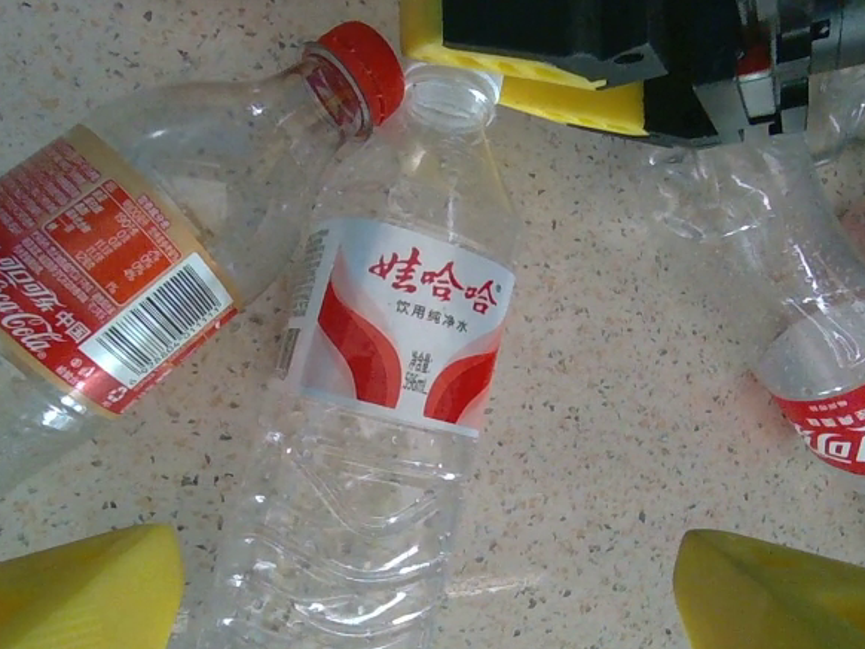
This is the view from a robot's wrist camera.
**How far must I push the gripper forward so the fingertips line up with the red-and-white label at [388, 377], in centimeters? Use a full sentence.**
Along where the gripper points, the separation between its tips and the red-and-white label at [388, 377] is 6.2 centimeters.

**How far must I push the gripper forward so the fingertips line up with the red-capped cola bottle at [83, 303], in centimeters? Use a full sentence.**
Along where the gripper points, the separation between its tips and the red-capped cola bottle at [83, 303] is 4.8 centimeters.

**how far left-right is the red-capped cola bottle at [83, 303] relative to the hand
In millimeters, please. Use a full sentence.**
The lateral move that lines the hand up with the red-capped cola bottle at [83, 303] is 76 millimeters left.

